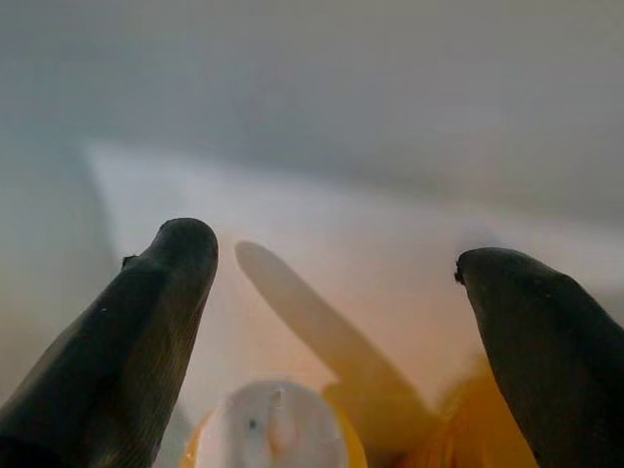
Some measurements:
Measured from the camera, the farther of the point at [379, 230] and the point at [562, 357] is the point at [379, 230].
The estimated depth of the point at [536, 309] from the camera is 0.07 m.
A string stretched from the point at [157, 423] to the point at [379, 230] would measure 0.08 m.
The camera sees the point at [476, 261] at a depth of 0.10 m.
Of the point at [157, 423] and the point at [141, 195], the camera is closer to the point at [157, 423].
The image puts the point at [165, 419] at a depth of 0.07 m.
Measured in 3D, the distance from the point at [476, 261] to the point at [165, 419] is 0.08 m.
